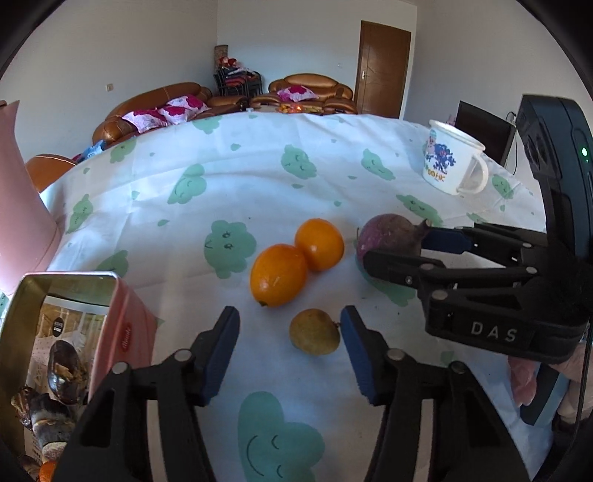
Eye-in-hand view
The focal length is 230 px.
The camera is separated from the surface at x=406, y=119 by 3119 millimetres.
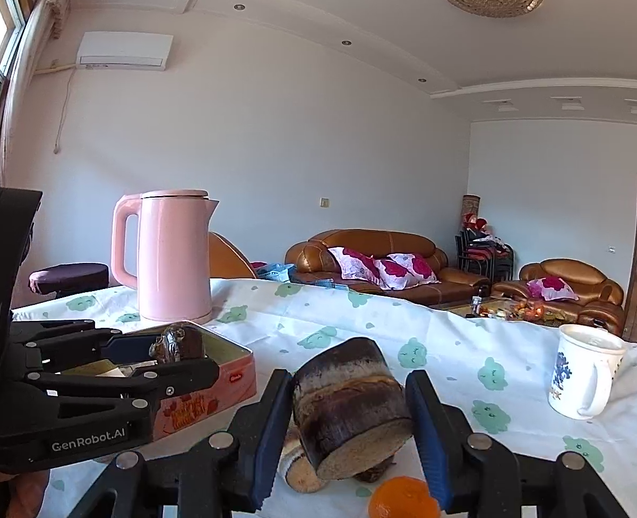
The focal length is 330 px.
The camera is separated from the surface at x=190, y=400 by 259 millimetres.
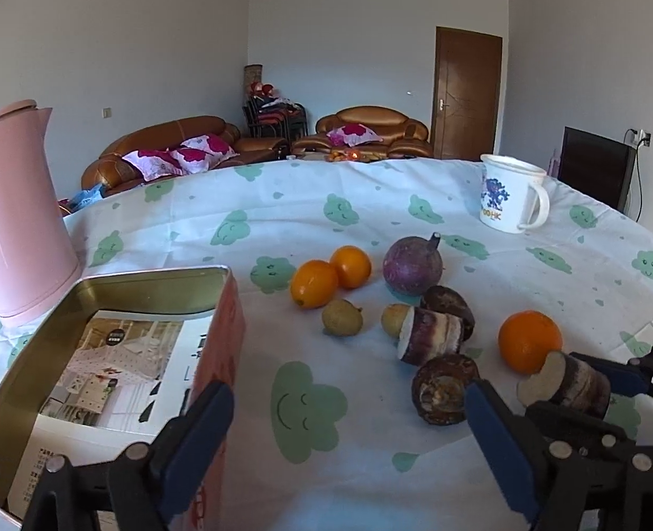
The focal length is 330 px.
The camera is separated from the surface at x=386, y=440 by 150 millimetres.
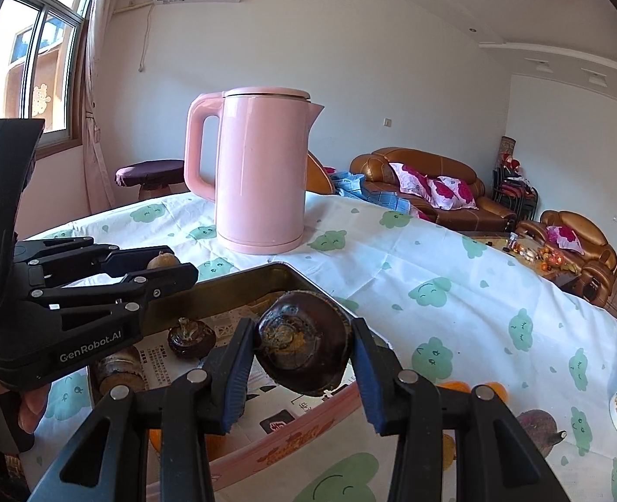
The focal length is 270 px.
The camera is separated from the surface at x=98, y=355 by 80 millimetres.
